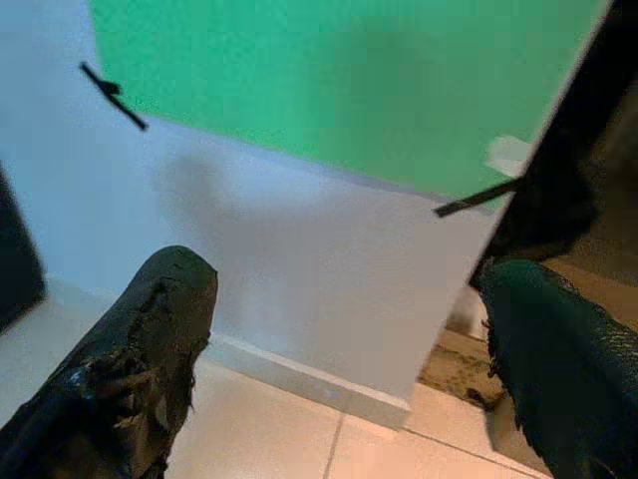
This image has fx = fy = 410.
The camera depth at pixel (29, 240) is 34 in.
Looking through the camera, pixel (384, 442) is about 32 in away.
From the viewpoint of this photo, pixel (345, 400) is 33 in away.
The camera is separated from pixel (519, 464) by 32 in.
